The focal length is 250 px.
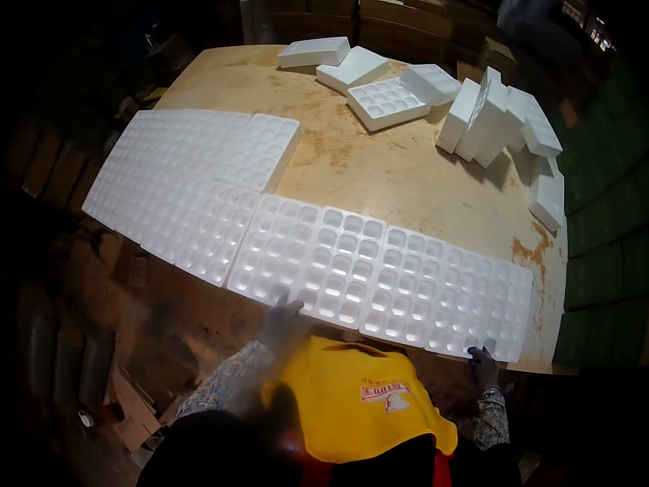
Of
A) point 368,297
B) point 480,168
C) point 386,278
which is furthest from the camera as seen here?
point 480,168

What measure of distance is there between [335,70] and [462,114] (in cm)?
54.2

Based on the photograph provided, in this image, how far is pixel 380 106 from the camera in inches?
31.19

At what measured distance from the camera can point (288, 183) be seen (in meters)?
0.782

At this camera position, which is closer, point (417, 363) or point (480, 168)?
point (480, 168)

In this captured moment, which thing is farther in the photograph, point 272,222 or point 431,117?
point 431,117

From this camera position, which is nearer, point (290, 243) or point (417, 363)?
point (290, 243)

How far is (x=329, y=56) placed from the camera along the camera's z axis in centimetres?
84.1

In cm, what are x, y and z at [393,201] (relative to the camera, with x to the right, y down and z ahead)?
(22.2, -13.1, 76.5)

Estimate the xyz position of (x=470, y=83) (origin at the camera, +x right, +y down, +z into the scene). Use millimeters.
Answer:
(591, -602, 696)

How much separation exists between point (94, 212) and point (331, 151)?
1034mm

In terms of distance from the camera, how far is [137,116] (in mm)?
888

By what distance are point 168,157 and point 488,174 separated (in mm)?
1240

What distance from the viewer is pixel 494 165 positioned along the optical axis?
2.628 feet

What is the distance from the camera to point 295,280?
2.056 feet

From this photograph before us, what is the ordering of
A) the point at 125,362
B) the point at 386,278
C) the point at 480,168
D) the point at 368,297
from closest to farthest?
the point at 368,297, the point at 386,278, the point at 480,168, the point at 125,362

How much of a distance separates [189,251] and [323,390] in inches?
22.66

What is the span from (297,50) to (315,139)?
48.9 cm

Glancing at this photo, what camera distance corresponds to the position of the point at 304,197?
2.521 feet

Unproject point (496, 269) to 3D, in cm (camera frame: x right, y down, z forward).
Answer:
(52.5, 8.0, 62.3)

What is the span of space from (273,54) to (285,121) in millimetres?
600

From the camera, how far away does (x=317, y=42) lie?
857 mm

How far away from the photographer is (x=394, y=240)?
680mm
